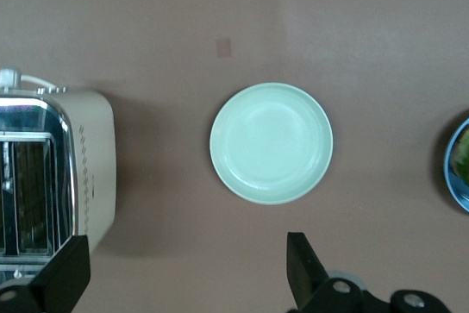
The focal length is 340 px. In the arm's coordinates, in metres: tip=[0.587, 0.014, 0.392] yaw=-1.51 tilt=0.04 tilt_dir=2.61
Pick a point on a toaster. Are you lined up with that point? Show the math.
Toaster: at (25, 184)
Going straight down, the gripper lands at: (210, 123)
Gap right in the picture: about -0.225 m
Gap up in the picture: about -0.047 m
Picture right, in the arm's axes = (cos(yaw), sin(yaw)) = (cos(-1.51), sin(-1.51)) = (0.061, -0.998)
Picture up, in the arm's axes = (-sin(yaw), cos(yaw)) = (0.998, 0.061)
Move = gap right * picture right + gap up * picture up = -0.225 * (0.061, -0.998) + (-0.047) * (0.998, 0.061) = (-0.061, 0.222) m
Goal = tip + move = (0.587, 0.014) + (-0.061, 0.222) = (0.526, 0.236) m
Length of the move = sqrt((-0.061)^2 + 0.222^2) = 0.230 m
Lined up (within 0.02 m)? 0.230 >= 0.02, so no
